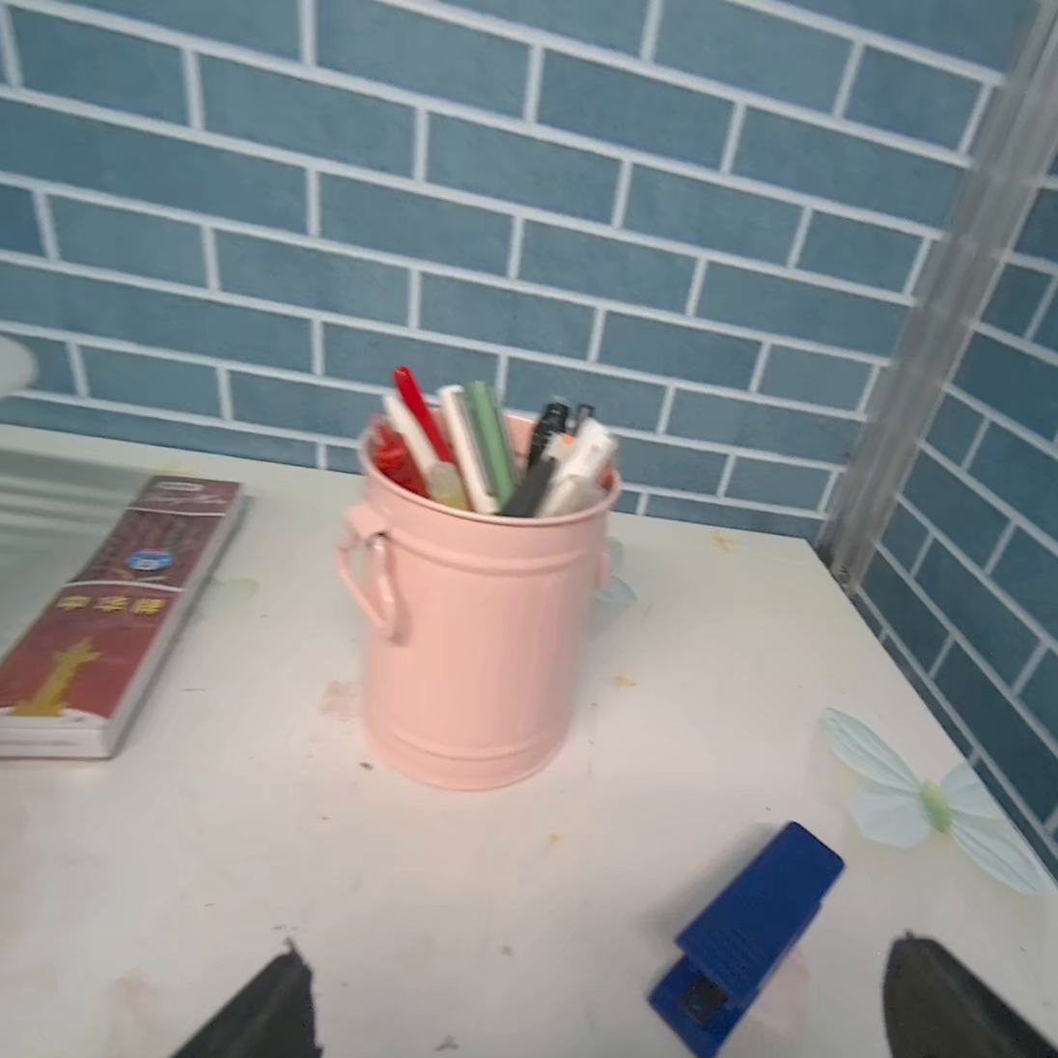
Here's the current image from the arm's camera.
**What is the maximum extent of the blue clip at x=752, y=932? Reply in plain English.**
The physical length of the blue clip at x=752, y=932 comes to roughly 8.3 cm.

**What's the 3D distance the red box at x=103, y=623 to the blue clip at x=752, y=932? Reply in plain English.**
Straight-line distance, the red box at x=103, y=623 to the blue clip at x=752, y=932: 28.1 cm.

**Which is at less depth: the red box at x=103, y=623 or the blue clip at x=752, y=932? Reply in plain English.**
Between the blue clip at x=752, y=932 and the red box at x=103, y=623, the nearer to the camera turns out to be the blue clip.

